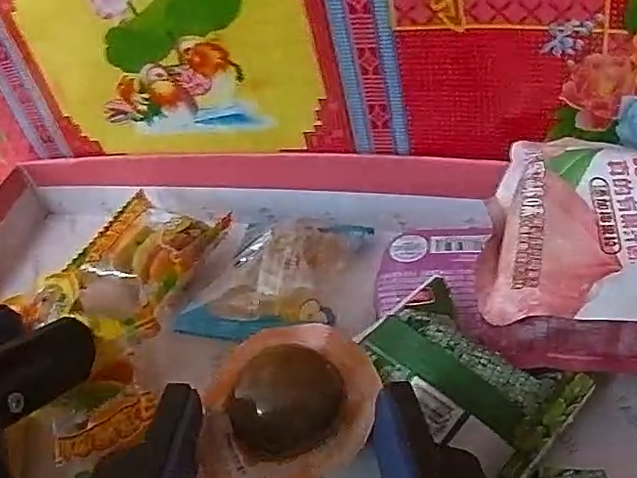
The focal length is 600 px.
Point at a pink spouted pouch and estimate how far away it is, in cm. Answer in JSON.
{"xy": [605, 235], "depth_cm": 14.4}
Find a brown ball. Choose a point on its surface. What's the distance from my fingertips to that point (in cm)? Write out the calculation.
Where the fingertips would meet: at (301, 408), depth ≈ 12.9 cm
Brown ball: at (284, 407), depth ≈ 12.3 cm
Ahead = object depth - fingertip depth = 12.3 - 12.9 = -0.6 cm
Right of the fingertips ≈ -0.4 cm
Down from the fingertips ≈ -0.2 cm
Straight-line distance = √(ahead² + right² + down²) = √((-0.6)² + (-0.4)² + (-0.2)²) = 0.7 cm
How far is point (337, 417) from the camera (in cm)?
12.7
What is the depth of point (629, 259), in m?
0.134
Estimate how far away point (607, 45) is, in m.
0.153
